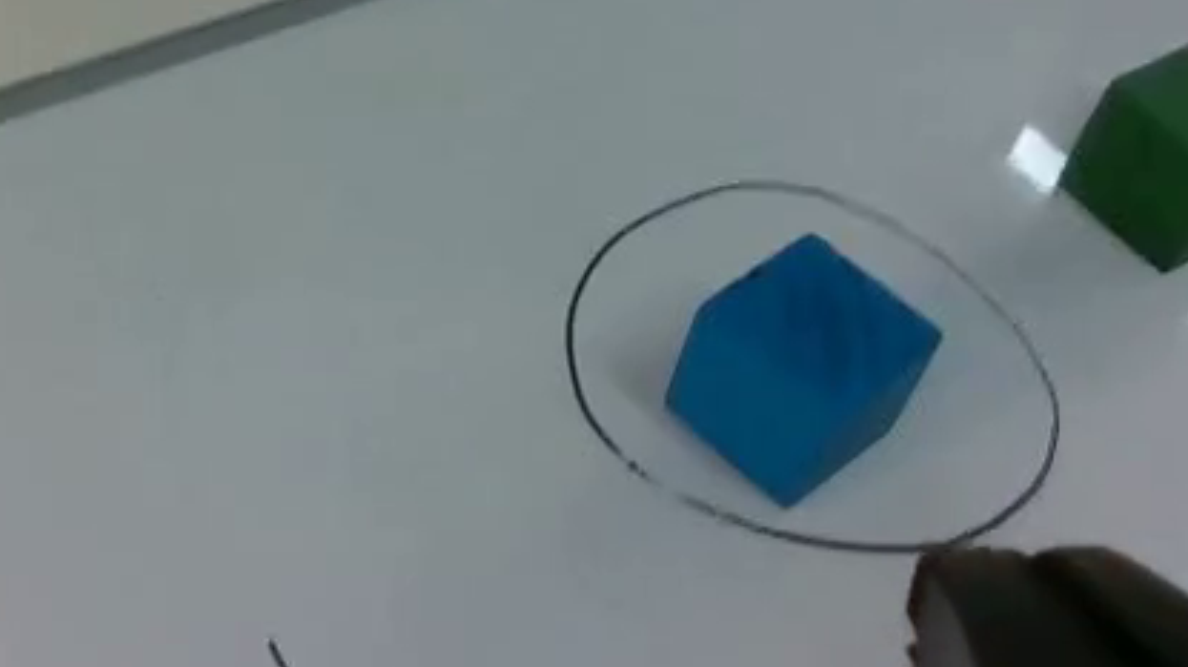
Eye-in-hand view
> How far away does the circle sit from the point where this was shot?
522mm
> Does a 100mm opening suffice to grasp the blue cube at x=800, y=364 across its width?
Yes
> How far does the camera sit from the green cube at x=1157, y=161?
562mm
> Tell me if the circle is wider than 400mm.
No
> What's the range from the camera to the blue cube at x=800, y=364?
477mm
